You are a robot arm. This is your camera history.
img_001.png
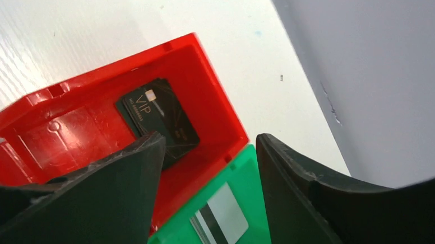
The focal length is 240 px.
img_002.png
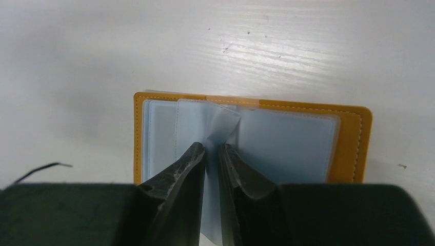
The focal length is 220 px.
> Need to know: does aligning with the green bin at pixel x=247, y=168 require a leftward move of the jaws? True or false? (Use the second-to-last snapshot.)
False
